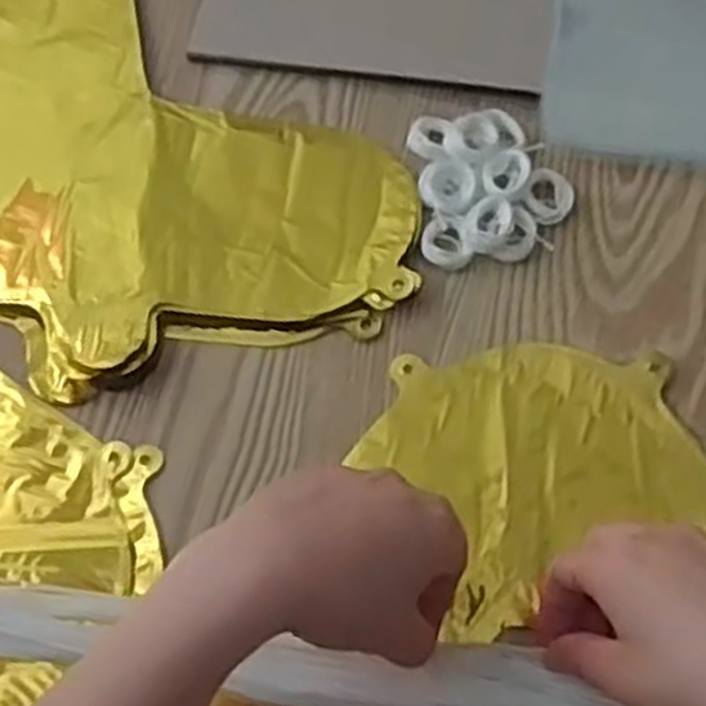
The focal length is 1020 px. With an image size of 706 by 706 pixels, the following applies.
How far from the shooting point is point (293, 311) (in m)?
0.478

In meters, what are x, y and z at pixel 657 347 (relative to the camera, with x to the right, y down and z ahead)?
(0.136, -0.002, 0.465)

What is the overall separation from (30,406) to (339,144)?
0.655ft

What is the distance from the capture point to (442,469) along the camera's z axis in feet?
1.438

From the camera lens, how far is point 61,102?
0.545 meters

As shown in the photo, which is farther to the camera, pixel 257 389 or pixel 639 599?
pixel 257 389

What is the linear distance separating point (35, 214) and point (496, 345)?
9.28 inches

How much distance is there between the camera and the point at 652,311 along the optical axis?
47.4 centimetres

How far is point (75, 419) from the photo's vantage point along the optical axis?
45.9 cm

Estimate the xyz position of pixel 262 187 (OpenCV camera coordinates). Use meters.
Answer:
(-0.046, -0.081, 0.511)

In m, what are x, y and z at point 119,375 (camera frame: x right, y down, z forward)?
(-0.105, 0.011, 0.453)

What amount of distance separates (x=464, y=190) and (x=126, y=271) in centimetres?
16.5

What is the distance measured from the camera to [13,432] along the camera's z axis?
0.457 meters

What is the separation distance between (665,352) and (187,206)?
236mm

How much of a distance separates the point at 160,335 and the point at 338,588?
0.189m

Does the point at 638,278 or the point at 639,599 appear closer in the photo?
the point at 639,599

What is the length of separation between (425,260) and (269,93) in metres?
0.135

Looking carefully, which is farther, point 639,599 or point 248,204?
point 248,204

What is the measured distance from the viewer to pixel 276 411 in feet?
1.503

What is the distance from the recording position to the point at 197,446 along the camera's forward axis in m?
0.451

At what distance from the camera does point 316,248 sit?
49.3 centimetres
